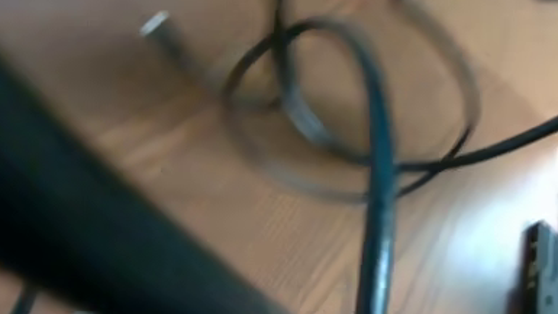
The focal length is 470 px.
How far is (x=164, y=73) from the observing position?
474mm

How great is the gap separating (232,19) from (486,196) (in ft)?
1.308

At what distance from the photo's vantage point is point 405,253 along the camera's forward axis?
1.540 feet

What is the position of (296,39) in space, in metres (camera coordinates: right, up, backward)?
(0.025, 0.151, -0.617)

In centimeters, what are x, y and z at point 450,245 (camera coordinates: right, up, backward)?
(19.5, -10.0, -51.0)

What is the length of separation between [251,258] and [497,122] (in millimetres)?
560

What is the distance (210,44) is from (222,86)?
61 millimetres

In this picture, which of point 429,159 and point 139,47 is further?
point 429,159

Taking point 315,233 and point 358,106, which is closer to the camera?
point 315,233

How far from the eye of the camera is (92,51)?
0.449m

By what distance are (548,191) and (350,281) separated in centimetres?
46.9

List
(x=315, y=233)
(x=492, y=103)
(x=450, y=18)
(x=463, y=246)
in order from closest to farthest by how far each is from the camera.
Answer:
1. (x=315, y=233)
2. (x=463, y=246)
3. (x=492, y=103)
4. (x=450, y=18)

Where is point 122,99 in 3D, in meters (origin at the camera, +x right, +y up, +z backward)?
(-0.132, 0.049, -0.432)

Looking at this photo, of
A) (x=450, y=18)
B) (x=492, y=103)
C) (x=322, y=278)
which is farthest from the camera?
(x=450, y=18)

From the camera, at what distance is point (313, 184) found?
1.548ft

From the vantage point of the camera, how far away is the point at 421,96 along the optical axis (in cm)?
68.4

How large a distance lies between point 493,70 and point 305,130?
1.783ft

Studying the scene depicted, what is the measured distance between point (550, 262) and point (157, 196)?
466 millimetres

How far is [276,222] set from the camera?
16.65 inches

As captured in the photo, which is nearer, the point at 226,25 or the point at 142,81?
the point at 142,81

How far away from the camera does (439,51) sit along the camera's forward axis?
0.815m

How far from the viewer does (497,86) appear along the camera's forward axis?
0.856 m

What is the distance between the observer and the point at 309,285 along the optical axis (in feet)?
1.302
